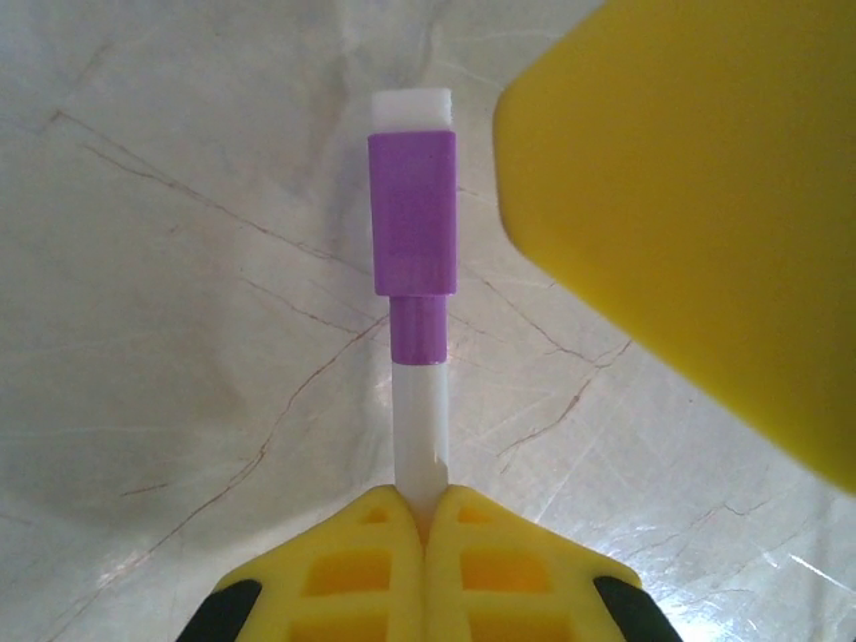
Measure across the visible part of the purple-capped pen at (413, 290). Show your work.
Real size ≈ 6.5 cm
Edge pixels: (411, 90), (417, 522)
Size in the image = √((417 - 411)² + (522 - 90)²) = 432 px
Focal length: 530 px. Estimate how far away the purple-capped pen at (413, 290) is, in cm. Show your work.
Depth = focal length × real size / size in the image = 530 × 6.5 / 432 = 8.0 cm
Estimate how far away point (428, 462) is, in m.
0.084
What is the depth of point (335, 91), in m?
0.082
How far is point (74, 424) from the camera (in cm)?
7.7
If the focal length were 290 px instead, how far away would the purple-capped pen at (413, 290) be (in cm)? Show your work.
Depth = focal length × real size / size in the image = 290 × 6.5 / 432 = 4.4 cm
